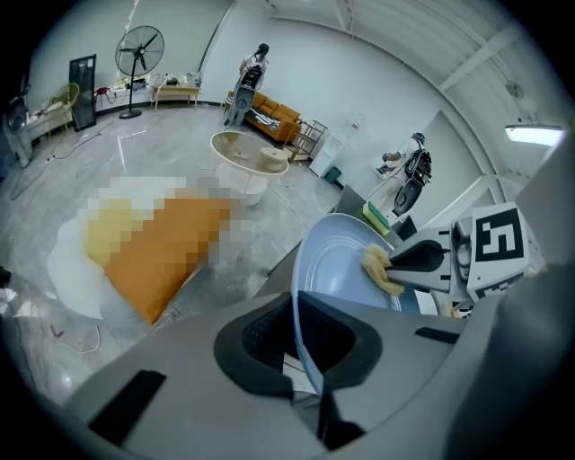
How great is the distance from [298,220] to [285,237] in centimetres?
30.4

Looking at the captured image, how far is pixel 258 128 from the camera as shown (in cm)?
245.9

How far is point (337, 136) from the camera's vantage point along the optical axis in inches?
76.16

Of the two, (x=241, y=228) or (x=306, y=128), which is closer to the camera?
(x=241, y=228)

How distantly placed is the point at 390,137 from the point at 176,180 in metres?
3.053

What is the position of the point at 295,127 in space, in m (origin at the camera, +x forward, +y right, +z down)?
(2.175, 0.118, -1.852)

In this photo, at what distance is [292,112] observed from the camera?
217.9 cm

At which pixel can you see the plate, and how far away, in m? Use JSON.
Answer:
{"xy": [342, 260], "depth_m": 0.174}

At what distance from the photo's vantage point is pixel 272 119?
2112mm

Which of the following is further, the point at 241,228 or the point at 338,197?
the point at 338,197

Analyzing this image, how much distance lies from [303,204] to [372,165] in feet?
5.618

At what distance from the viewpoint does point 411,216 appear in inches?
76.64

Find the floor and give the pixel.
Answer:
(117,152)

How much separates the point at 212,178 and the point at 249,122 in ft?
6.810

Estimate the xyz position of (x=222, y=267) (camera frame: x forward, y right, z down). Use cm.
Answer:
(76.1, -40.6, 24.8)

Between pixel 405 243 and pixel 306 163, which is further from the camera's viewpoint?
pixel 306 163

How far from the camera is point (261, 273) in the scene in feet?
2.856

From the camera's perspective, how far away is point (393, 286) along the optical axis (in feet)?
0.524

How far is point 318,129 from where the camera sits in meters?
2.145
